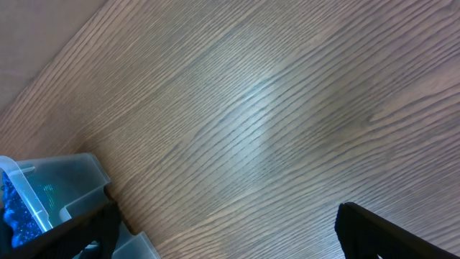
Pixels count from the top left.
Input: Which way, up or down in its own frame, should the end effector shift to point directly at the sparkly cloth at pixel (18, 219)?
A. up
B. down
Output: B
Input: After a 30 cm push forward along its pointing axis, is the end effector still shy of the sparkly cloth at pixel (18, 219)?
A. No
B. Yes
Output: A
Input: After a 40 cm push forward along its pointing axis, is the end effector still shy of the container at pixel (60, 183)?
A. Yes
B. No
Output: B
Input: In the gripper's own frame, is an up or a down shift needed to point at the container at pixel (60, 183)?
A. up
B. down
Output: B
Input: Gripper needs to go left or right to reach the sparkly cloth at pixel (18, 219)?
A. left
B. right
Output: A
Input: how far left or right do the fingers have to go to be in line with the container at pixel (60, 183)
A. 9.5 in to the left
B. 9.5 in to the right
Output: A
